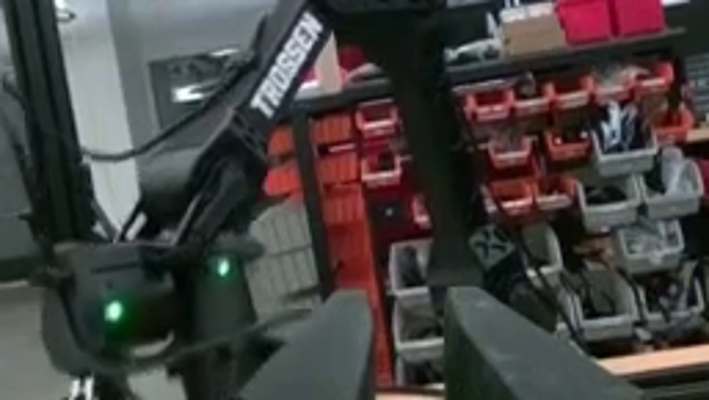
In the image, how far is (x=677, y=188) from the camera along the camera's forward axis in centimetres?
215.1

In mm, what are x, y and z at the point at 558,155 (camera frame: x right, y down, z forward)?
(505, -112, 2259)

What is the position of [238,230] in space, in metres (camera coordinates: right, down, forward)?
(-0.075, 0.019, 0.577)

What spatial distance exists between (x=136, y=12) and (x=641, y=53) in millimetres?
3051

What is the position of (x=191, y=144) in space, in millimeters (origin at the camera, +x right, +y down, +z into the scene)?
(-105, -36, 573)

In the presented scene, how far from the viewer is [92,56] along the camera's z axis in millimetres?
4545

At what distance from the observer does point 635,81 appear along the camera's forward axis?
7.042 feet

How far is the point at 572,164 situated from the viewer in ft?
7.396

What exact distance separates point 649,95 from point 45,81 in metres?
1.713

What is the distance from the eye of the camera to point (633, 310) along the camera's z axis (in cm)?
222.9

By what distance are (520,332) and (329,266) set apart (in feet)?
8.224

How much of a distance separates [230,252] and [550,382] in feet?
1.619

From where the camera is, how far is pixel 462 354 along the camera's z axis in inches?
3.61

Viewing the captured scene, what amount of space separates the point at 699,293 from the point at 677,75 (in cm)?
52.6

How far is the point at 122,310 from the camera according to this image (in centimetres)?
51.6

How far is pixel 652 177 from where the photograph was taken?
2.185m

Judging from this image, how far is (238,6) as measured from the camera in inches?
179.84
